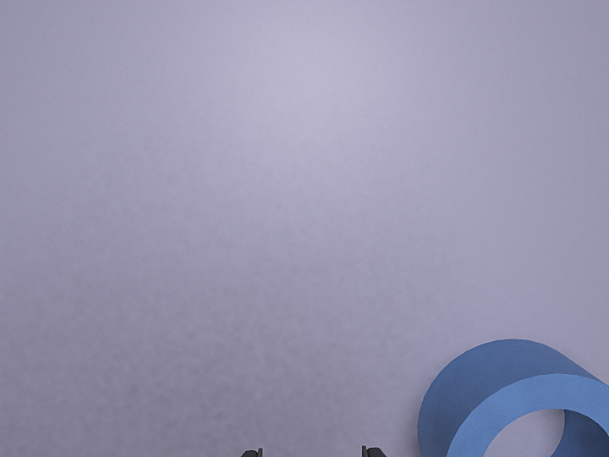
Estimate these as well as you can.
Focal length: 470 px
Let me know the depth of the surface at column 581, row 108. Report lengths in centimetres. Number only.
27.0
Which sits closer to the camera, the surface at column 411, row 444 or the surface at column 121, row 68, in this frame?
surface at column 121, row 68
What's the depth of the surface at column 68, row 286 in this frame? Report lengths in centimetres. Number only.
27.2
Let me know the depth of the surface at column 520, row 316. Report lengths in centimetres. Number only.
28.6
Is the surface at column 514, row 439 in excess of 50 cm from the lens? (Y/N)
N.
